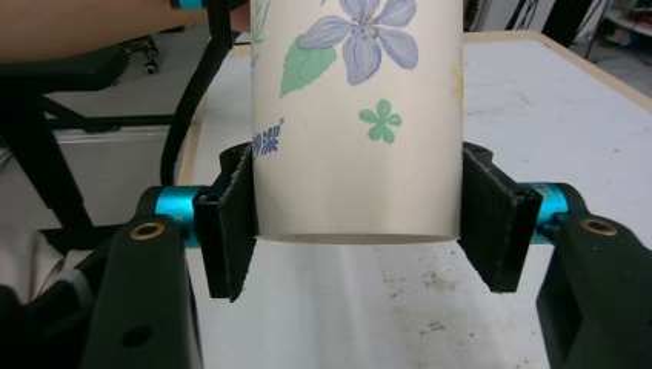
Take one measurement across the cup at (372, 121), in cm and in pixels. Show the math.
True span ≈ 5.7 cm
Edge pixels: (252, 121), (462, 121)
Span in the image = 462 − 252 = 210 px
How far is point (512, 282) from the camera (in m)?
0.082
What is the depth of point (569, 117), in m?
0.372
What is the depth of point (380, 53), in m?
0.079
